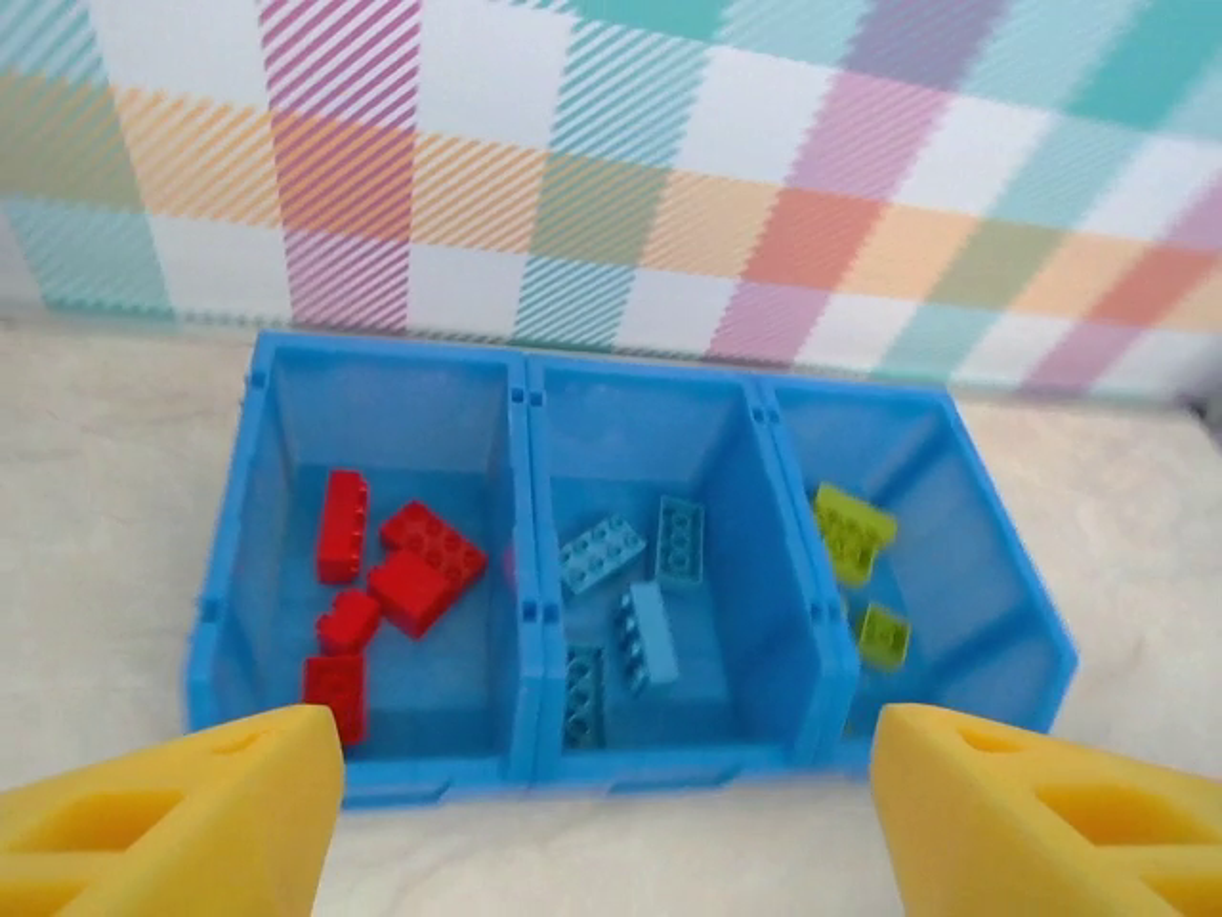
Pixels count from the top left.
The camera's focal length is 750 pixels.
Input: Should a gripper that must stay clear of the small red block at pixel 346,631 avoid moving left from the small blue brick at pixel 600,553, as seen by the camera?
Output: yes
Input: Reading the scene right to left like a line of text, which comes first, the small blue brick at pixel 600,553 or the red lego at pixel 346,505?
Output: the small blue brick
